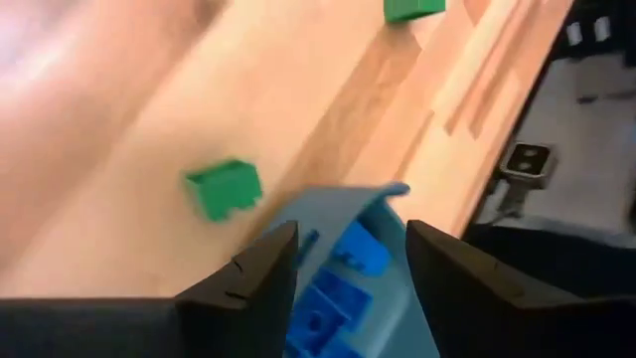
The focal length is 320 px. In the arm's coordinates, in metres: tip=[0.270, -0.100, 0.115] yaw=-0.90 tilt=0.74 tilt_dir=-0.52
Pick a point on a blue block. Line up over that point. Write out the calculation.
Blue block: pixel (361, 252)
Where the gripper would land: (246, 208)
Offset right in the image ≈ 0.081 m
Offset up in the image ≈ -0.038 m
Image right, in the arm's axes = (cos(yaw), sin(yaw)) = (cos(-0.90), sin(-0.90)) = (0.622, -0.783)
Image up, in the arm's axes = (-sin(yaw), cos(yaw)) = (0.783, 0.622)
Move = offset right × image right + offset up × image up = 0.081 × (0.622, -0.783) + (-0.038) × (0.783, 0.622) = (0.021, -0.087) m
Goal = tip + move = (0.270, -0.100) + (0.021, -0.087) = (0.291, -0.187) m
Length of the move = √(0.021² + (-0.087)²) = 0.089 m
Lined up before moving (within 0.02 m)? 0.089 ≥ 0.02, so no
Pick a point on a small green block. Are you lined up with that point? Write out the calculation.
Small green block: pixel (224, 184)
Where the gripper would land: (246, 208)
Offset right in the image ≈ -0.012 m
Offset up in the image ≈ 0.014 m
Image right, in the arm's axes = (cos(yaw), sin(yaw)) = (cos(-0.90), sin(-0.90)) = (0.622, -0.783)
Image up, in the arm's axes = (-sin(yaw), cos(yaw)) = (0.783, 0.622)
Move = offset right × image right + offset up × image up = -0.012 × (0.622, -0.783) + 0.014 × (0.783, 0.622) = (0.003, 0.018) m
Goal = tip + move = (0.270, -0.100) + (0.003, 0.018) = (0.273, -0.082) m
Length of the move = √(0.003² + 0.018²) = 0.018 m
Lined up (within 0.02 m)? 0.018 < 0.02, so yes
